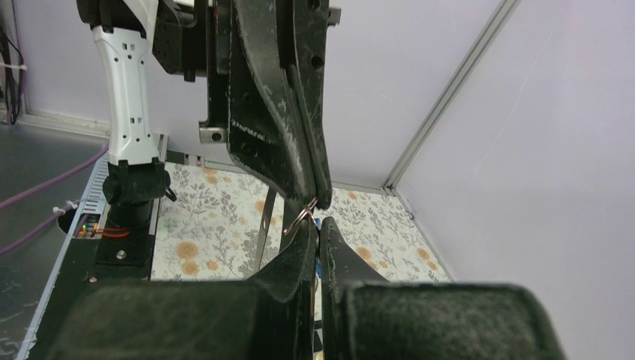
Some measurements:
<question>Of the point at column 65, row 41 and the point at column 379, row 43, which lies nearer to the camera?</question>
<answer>The point at column 65, row 41.</answer>
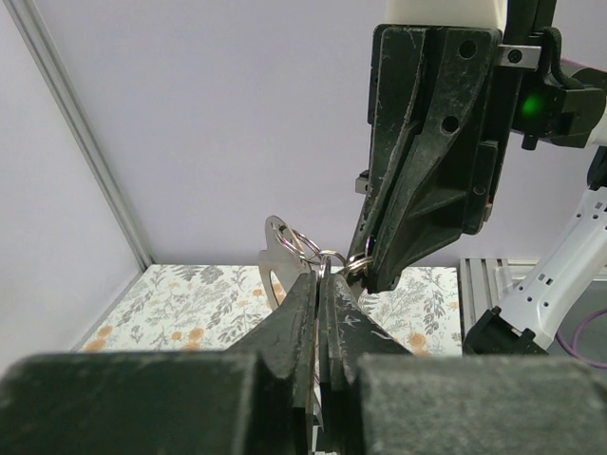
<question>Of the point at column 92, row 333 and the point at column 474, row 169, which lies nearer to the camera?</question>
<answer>The point at column 474, row 169.</answer>
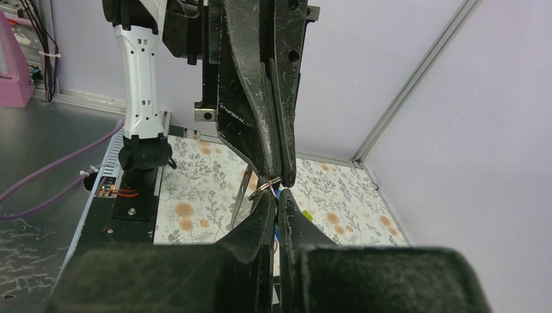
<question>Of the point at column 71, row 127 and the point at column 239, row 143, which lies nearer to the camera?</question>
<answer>The point at column 239, row 143.</answer>
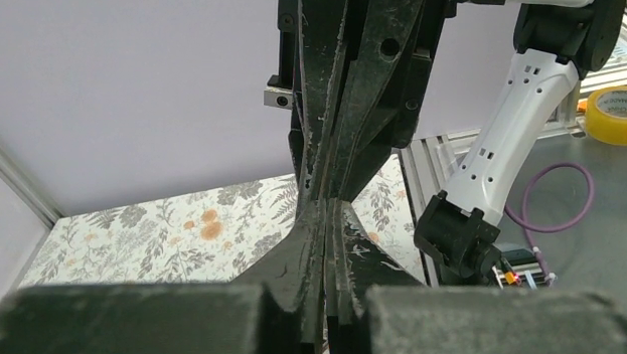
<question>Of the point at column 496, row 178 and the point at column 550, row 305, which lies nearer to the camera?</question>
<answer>The point at column 550, row 305.</answer>
